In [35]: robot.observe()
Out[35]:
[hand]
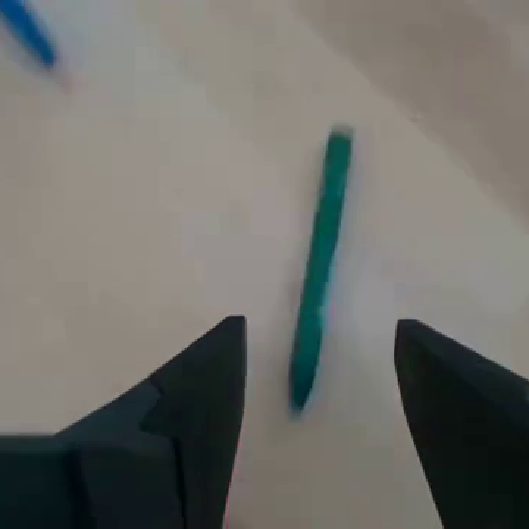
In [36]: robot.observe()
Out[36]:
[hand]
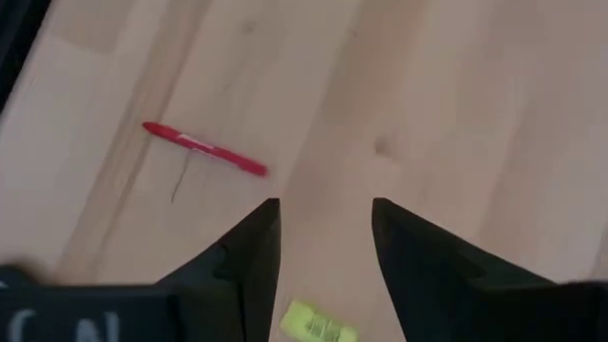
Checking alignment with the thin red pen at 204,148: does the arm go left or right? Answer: left
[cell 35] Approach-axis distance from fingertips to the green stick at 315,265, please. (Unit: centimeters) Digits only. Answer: 4.3
